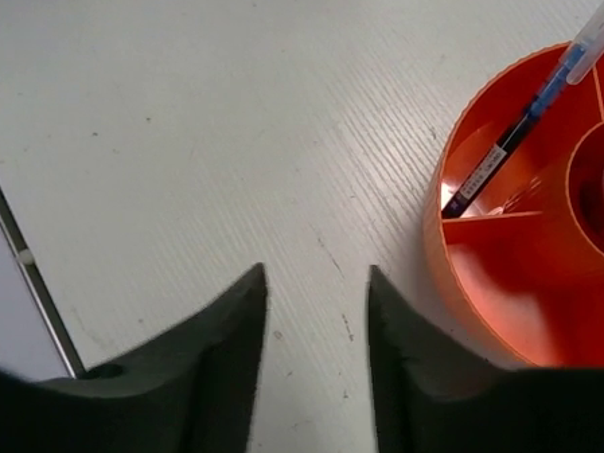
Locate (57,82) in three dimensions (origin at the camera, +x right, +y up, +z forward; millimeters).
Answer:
(-159, 94, 350)

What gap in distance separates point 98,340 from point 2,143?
14.4cm

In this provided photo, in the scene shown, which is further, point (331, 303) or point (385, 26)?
point (385, 26)

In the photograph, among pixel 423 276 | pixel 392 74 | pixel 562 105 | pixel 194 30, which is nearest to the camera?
pixel 562 105

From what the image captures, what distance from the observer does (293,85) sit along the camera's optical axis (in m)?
0.330

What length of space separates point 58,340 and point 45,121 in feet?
0.455

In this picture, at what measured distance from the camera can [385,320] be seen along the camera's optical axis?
4.07 inches

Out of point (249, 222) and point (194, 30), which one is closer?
point (249, 222)

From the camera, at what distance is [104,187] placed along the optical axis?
1.093 ft

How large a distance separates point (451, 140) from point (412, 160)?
96mm

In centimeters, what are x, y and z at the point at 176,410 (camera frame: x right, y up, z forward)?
(-1.5, -2.3, 6.6)

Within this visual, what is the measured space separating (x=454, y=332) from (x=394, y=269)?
49 mm

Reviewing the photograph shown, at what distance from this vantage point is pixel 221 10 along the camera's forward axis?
34.5 cm

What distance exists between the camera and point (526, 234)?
22.8 centimetres

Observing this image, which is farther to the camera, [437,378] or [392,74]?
[392,74]

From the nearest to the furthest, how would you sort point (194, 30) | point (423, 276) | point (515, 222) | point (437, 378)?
point (437, 378) → point (515, 222) → point (423, 276) → point (194, 30)

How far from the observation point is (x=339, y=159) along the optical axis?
31.9 cm

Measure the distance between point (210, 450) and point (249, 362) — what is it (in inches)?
1.39

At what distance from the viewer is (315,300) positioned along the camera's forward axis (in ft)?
1.003

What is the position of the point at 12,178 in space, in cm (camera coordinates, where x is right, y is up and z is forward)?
(-18.2, 3.1, 34.2)

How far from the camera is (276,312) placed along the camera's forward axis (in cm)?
30.7

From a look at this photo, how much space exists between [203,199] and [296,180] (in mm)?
58

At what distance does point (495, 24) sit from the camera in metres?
0.322
